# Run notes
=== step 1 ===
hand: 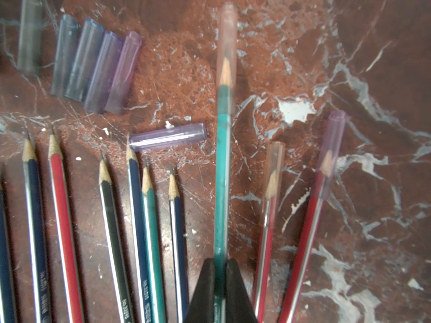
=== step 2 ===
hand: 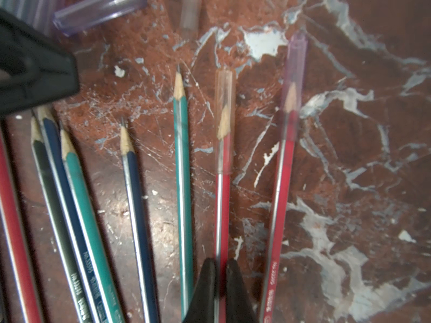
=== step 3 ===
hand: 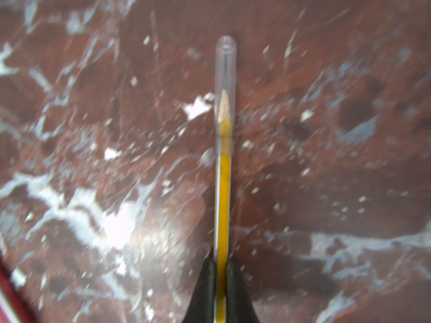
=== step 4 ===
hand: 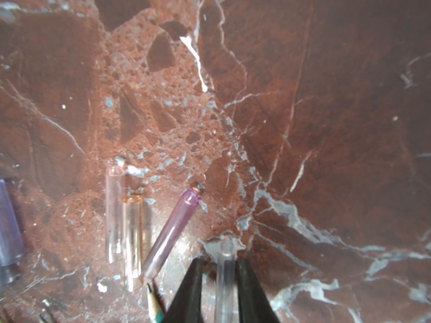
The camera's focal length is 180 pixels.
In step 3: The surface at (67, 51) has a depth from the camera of 3.6 in.
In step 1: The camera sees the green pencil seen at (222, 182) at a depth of 3.8 in.
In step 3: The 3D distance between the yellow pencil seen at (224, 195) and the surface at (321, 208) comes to 1.9 in.
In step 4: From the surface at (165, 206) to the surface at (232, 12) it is 3.8 in.
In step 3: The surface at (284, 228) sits 3.6 in from the camera.
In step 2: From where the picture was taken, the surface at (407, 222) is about 3.6 in away.
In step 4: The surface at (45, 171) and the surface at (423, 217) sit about 7.8 in from each other.
